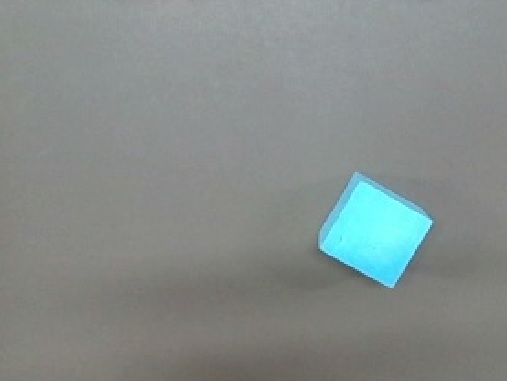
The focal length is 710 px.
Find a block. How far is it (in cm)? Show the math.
Pixel: (374, 229)
Edges: (334, 208), (414, 253)
Size in the image = √((414 - 334)² + (253 - 208)²) = 92 px
Actual size ≈ 6.6 cm
Distance = focal length · actual size / size in the image = 710 · 6.6 / 92 = 50.9 cm
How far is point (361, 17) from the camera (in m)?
0.547
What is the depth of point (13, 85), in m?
0.552
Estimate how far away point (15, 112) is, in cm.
55.6
